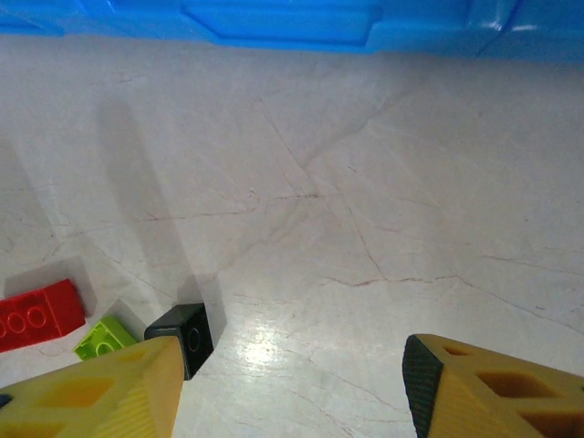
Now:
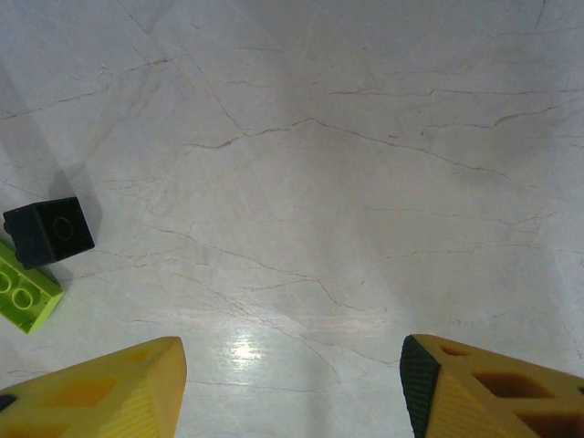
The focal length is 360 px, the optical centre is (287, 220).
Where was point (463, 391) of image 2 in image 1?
on the gripper
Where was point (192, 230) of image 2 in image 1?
[314, 355]
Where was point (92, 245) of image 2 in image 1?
[212, 350]
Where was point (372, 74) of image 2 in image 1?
[530, 246]
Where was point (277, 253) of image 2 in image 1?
[396, 392]
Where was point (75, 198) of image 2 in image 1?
[202, 305]
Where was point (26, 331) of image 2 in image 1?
hidden
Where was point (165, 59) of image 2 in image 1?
[316, 195]
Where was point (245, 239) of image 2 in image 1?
[365, 373]
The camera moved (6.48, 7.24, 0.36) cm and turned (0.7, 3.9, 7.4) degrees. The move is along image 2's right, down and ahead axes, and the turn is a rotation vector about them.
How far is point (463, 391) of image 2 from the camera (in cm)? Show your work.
Same point in image 1: it moves with the camera, so can't triangulate
Depth by eye ≈ 6.3 cm
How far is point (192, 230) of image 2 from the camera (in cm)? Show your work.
Same point in image 1: (314, 355)
Lens distortion: small
With the camera's turn undone = (314, 355) rotated by (-0.7, -3.9, -7.4) degrees = (307, 356)
Disparity in y = 356 - 230 = 126 px
Pixels from centre = 356 - 220 = 136 px
Depth = (focal length · move down - pixels from centre · move ahead) / disparity = (360 · 7.24 - 136 · 0.36) / 126 = (2606.4 - 48.96) / 126 = 2557.44 / 126 = 20.3 cm
